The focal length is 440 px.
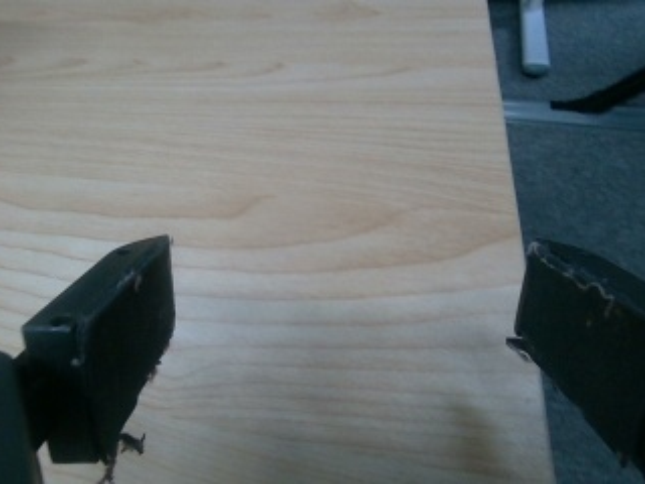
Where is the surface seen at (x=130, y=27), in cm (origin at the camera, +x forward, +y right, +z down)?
(27.3, -12.3, -13.8)

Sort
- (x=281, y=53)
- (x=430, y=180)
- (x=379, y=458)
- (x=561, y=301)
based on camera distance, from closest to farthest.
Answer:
(x=561, y=301)
(x=379, y=458)
(x=430, y=180)
(x=281, y=53)

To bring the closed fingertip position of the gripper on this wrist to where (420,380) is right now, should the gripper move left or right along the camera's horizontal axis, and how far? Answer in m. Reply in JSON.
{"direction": "right", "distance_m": 0.024}

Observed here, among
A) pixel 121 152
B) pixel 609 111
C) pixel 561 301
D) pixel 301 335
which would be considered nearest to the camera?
pixel 561 301

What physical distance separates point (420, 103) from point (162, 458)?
0.17 m

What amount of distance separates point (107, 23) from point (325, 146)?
198mm

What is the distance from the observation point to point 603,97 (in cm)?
93.0

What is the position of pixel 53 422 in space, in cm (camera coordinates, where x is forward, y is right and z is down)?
(6.2, -3.9, 2.6)

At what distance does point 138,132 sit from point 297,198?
9.1 centimetres

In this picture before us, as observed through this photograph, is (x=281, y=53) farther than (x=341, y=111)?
Yes

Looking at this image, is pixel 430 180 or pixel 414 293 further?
pixel 430 180

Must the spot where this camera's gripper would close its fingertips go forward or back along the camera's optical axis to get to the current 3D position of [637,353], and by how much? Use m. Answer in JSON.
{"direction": "back", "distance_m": 0.046}

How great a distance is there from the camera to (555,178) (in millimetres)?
899

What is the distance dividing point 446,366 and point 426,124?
11.1 cm

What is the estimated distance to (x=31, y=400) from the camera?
0.195 ft

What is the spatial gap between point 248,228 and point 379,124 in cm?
7.9

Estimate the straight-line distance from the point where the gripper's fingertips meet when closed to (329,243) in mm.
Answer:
43

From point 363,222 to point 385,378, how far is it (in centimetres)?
5.8

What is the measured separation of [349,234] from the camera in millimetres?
157

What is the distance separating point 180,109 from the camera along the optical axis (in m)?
0.21

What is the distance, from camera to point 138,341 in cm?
7.5

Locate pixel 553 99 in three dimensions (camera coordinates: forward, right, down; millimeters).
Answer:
(976, 503, -311)

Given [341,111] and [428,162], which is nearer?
[428,162]

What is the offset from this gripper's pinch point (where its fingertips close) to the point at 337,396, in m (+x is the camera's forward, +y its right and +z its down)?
(0.008, 0.001, 0.036)

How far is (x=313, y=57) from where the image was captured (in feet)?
0.77

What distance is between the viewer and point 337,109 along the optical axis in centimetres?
20.4

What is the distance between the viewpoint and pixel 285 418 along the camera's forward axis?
117 millimetres
